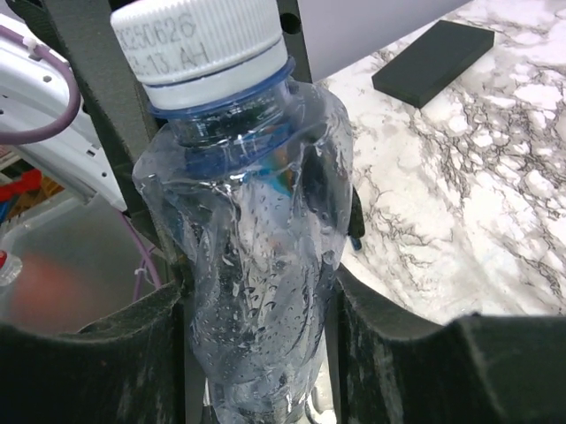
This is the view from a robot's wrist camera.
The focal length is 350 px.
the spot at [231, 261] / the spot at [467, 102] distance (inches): 20.3
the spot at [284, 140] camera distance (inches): 3.6
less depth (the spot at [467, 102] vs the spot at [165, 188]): spot at [165, 188]
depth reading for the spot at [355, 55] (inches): 26.8
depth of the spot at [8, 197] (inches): 87.0
